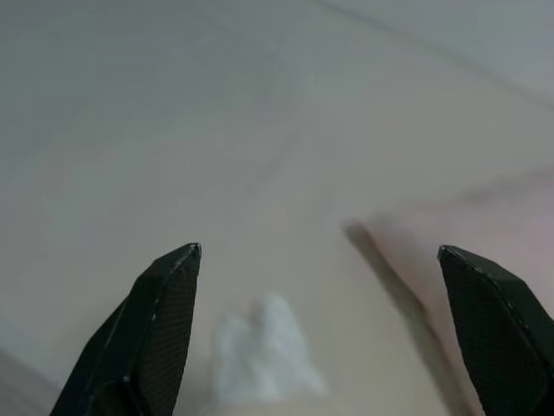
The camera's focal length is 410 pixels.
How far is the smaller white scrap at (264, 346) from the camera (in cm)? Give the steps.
Actual span ≈ 7.8 cm
Endpoints: (258, 304), (272, 401)
Apparent span = √((272 - 258)² + (401 - 304)²) = 98 px
Distance from the camera = focal length × actual span / apparent span = 410 × 7.8 / 98 = 32.6 cm
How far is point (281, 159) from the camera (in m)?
0.494
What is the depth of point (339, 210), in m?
0.452
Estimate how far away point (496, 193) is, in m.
0.373
